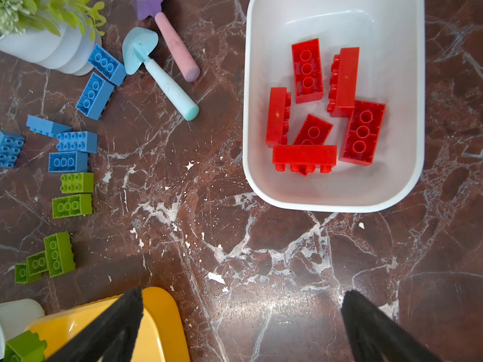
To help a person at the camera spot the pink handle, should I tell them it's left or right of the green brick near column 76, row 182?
right
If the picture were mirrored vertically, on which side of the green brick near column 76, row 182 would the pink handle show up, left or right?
right
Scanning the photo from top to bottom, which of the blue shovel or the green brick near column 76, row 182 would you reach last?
the green brick
